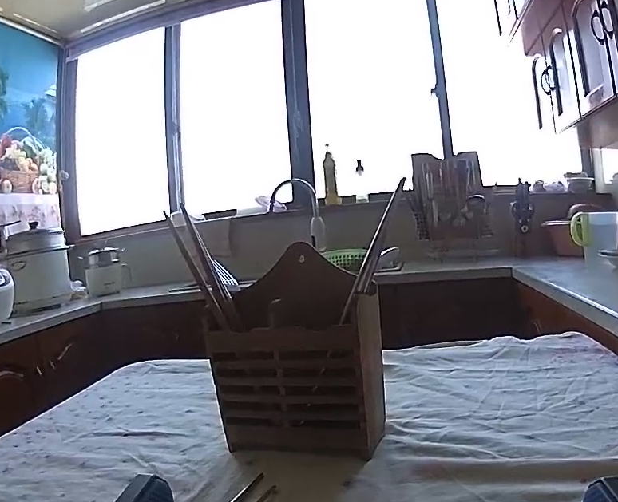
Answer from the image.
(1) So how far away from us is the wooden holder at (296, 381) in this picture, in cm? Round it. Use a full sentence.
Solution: Measured from the camera, the wooden holder at (296, 381) is 40 cm away.
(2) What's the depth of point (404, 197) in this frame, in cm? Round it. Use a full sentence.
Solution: The depth of point (404, 197) is 200 cm.
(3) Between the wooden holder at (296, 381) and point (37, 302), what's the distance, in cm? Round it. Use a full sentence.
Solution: Going straight from the wooden holder at (296, 381) to point (37, 302) covers 159 cm.
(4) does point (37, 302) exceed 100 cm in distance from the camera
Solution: Yes.
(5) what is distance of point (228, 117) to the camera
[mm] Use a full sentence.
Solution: In this image, the depth of point (228, 117) is roughly 2377 mm.
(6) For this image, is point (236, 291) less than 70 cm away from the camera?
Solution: Yes.
